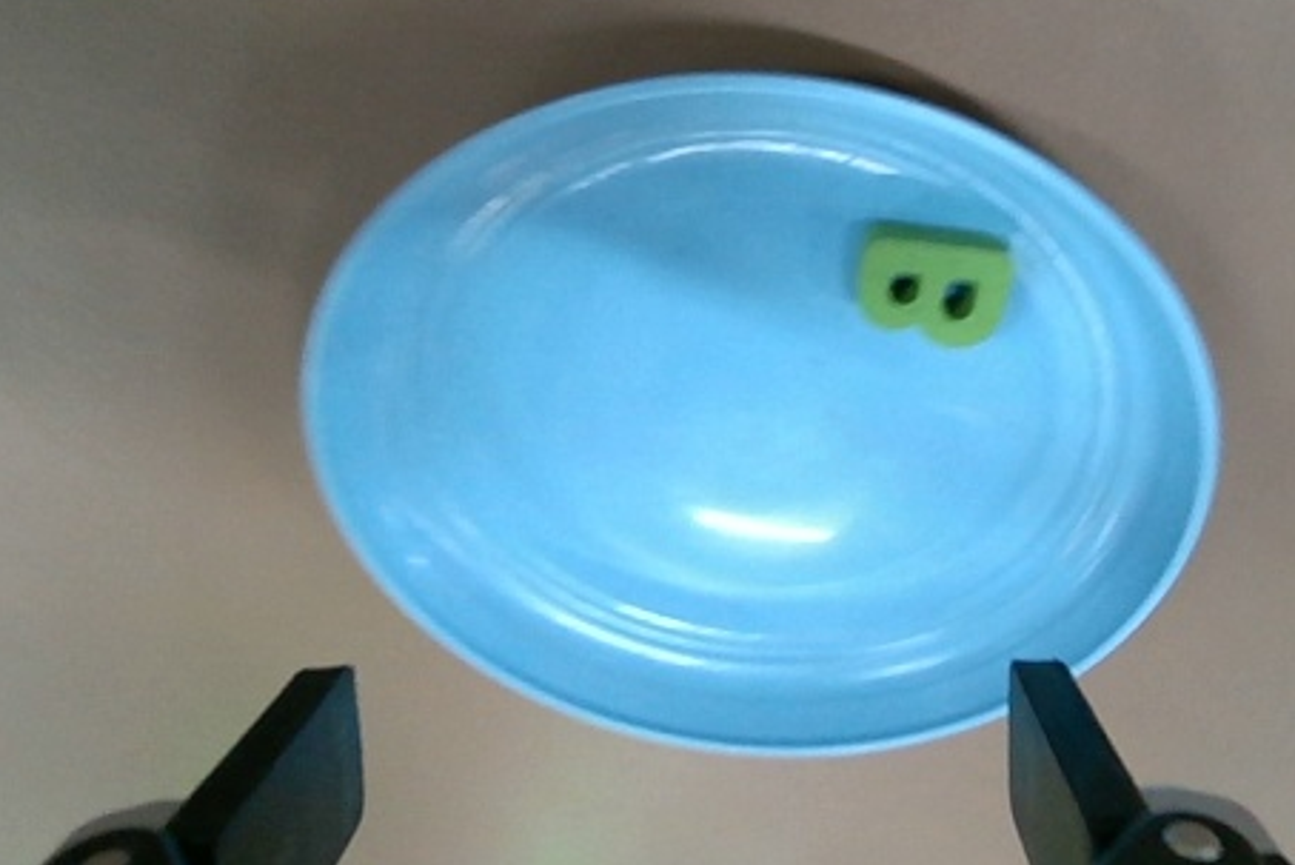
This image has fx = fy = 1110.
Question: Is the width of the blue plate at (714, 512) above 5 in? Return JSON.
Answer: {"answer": true}

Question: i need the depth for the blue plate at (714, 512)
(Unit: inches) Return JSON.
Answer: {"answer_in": 10.9}

